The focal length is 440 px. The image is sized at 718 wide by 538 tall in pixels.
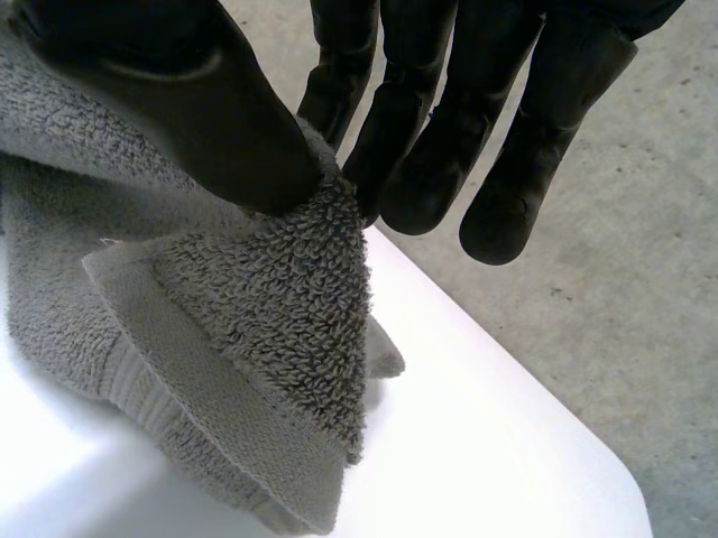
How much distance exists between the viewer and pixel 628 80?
49.8 cm

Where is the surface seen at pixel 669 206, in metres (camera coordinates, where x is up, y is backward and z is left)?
(0.067, -0.504, -0.361)

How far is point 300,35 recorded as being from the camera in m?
0.662

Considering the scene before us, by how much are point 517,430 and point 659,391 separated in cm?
21.7

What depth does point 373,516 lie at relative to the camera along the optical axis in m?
0.292

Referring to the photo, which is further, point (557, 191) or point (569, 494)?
point (557, 191)

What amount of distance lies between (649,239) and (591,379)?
192 mm

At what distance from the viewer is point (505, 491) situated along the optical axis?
384 mm

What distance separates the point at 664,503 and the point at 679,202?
1.263 ft

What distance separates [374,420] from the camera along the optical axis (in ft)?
1.170

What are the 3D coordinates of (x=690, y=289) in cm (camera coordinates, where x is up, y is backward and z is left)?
(-2.8, -50.9, -39.0)

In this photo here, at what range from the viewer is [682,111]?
1.582ft

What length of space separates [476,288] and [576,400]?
7.77 inches

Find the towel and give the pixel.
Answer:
[258,314]

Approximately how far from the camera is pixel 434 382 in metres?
0.445

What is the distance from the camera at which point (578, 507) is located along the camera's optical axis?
43.2 cm

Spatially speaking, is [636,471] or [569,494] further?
[636,471]
